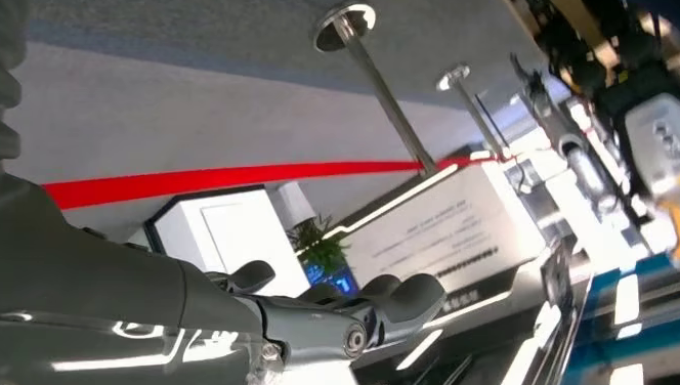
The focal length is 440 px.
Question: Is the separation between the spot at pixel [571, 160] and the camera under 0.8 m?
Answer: no

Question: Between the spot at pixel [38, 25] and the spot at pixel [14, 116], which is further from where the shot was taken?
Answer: the spot at pixel [14, 116]

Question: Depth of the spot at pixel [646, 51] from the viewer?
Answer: 1.69 m

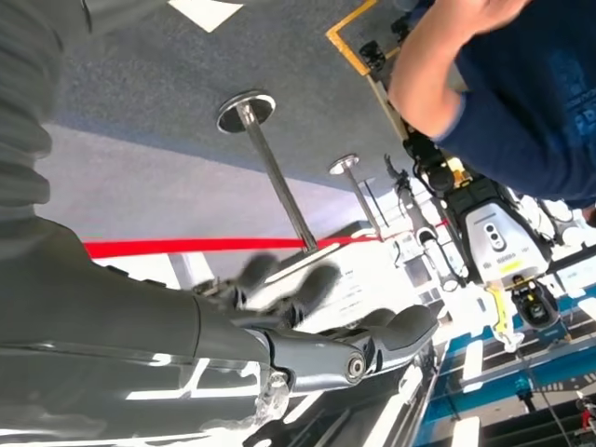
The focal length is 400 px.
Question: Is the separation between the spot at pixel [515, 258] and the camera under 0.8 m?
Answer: no

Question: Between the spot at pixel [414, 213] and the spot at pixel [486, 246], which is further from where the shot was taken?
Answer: the spot at pixel [414, 213]

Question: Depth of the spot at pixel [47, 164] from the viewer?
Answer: 1.94 m

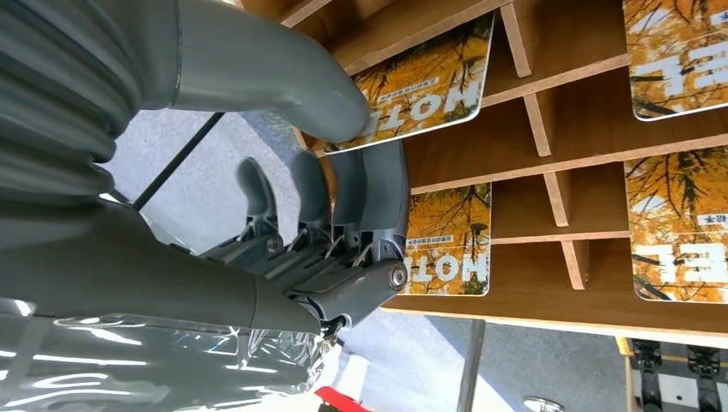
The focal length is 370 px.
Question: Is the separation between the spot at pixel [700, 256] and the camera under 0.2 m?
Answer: yes

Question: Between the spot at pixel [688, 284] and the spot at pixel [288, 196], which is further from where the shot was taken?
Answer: the spot at pixel [288, 196]

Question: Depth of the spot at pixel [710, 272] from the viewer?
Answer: 0.10 m

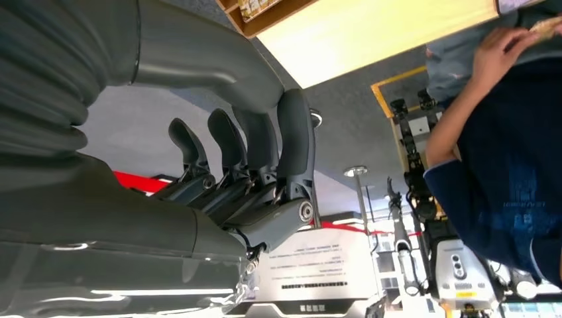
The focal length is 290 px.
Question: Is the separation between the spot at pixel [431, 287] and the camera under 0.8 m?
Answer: no

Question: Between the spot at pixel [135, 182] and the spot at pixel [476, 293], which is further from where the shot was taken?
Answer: the spot at pixel [476, 293]

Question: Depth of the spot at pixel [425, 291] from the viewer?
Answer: 1.59 m

